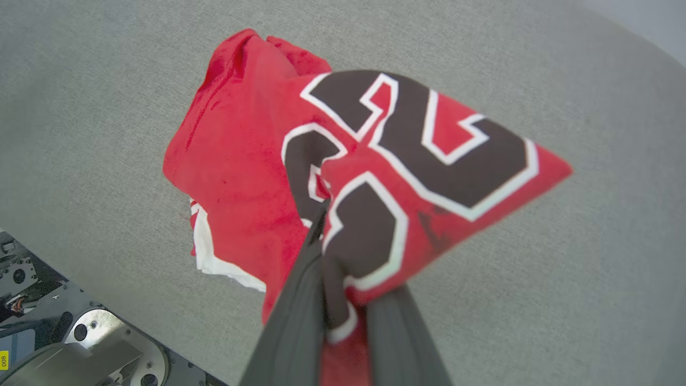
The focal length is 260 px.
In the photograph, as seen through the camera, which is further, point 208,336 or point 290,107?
point 208,336

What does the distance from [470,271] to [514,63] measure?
198 mm

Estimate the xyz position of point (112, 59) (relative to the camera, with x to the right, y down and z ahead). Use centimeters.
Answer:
(-21.4, -12.2, 23.6)

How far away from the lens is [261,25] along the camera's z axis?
24.0 cm

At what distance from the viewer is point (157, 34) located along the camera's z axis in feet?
0.784

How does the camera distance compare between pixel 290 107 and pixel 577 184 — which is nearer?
pixel 290 107

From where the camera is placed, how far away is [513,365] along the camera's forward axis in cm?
20.8

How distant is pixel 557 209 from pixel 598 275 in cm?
6.8

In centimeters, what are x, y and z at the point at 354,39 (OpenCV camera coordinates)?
(1.2, -13.8, 24.0)

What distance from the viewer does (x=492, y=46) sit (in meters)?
0.246

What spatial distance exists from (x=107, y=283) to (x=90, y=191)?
0.085 metres

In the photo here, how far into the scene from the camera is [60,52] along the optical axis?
23.9 centimetres

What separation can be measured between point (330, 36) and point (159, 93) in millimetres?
162

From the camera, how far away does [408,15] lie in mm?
248

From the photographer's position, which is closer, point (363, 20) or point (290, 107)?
point (290, 107)

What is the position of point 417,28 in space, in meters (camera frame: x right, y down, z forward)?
(0.073, -0.152, 0.245)

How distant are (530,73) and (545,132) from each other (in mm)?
60

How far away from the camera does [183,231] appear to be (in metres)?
0.220

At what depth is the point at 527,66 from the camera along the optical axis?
244mm

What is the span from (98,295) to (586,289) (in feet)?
1.414

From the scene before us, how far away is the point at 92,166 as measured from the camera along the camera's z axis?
0.228 m
